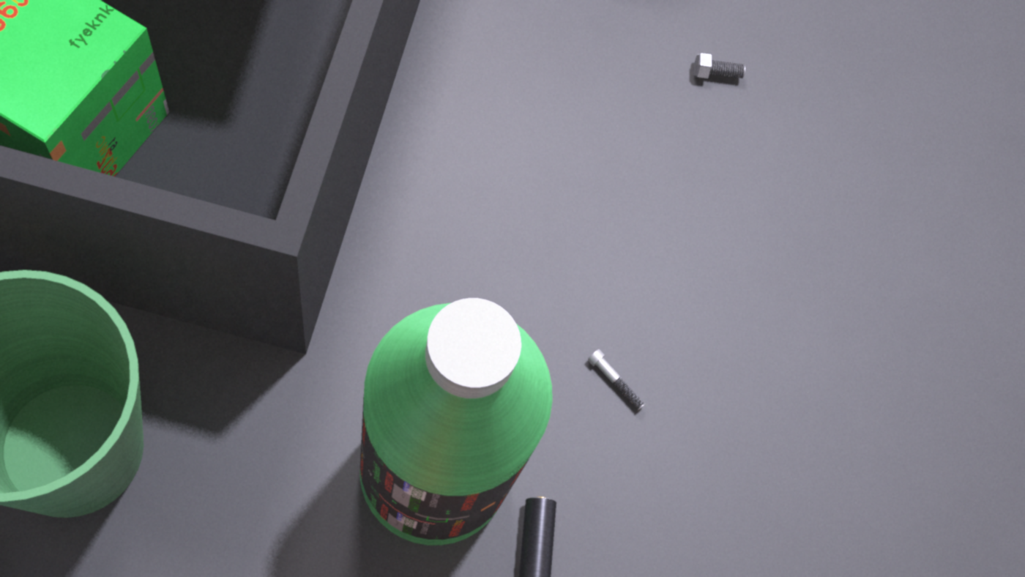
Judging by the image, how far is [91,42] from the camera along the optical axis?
0.53 meters

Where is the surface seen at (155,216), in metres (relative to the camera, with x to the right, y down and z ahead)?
(-0.135, -0.027, 0.459)

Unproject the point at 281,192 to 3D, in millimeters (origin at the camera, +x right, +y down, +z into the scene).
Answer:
(-114, -47, 596)

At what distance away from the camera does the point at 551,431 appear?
573mm

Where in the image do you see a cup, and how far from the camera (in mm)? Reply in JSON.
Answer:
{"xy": [65, 397], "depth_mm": 545}

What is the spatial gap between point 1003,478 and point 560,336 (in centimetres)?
22.8

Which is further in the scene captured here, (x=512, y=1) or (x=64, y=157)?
(x=512, y=1)

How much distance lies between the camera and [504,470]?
42.9 centimetres

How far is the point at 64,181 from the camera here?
0.46 meters

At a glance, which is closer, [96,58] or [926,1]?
[96,58]

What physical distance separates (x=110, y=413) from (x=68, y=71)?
0.499ft

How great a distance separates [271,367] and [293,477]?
0.177ft

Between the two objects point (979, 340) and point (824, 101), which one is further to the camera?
point (824, 101)

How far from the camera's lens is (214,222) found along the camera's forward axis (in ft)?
1.51

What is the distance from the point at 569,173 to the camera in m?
0.62

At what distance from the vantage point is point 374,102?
1.874ft

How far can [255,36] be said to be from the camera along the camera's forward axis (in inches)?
24.63

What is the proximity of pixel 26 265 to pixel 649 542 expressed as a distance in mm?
311
